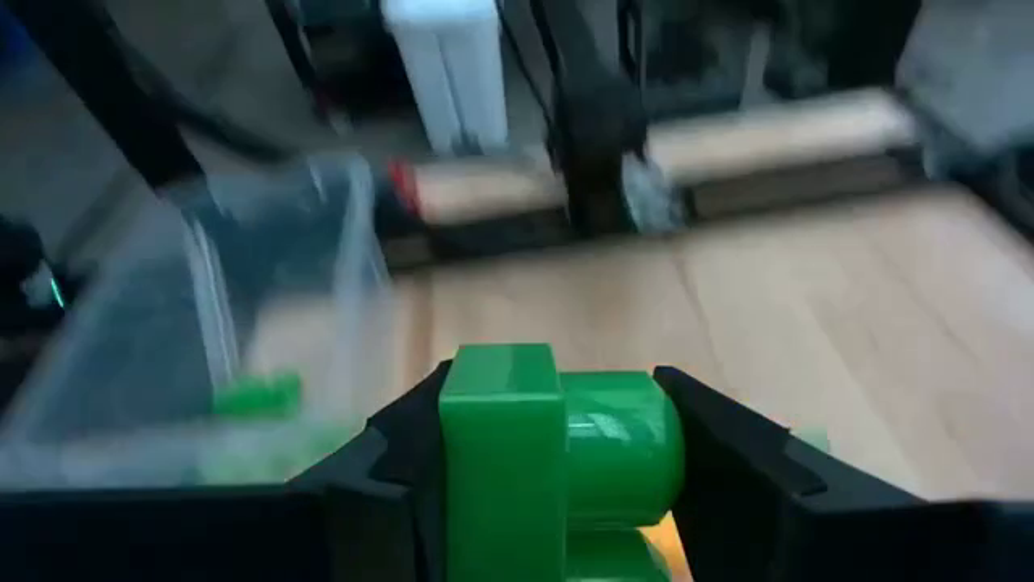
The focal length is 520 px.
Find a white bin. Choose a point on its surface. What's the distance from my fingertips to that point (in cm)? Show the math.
Where the fingertips would meet: at (570, 382), depth ≈ 10.9 cm
White bin: at (443, 29), depth ≈ 193.9 cm
Forward = object depth − fingertip depth = 193.9 − 10.9 = 183.0 cm
Right of the fingertips ≈ -29.3 cm
Down from the fingertips ≈ -100.0 cm
Distance = √(forward² + right² + down²) = √(183.0² + (-29.3)² + (-100.0)²) = 210.6 cm
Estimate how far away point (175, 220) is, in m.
0.440
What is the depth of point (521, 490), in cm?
7.3
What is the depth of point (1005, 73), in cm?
202.8
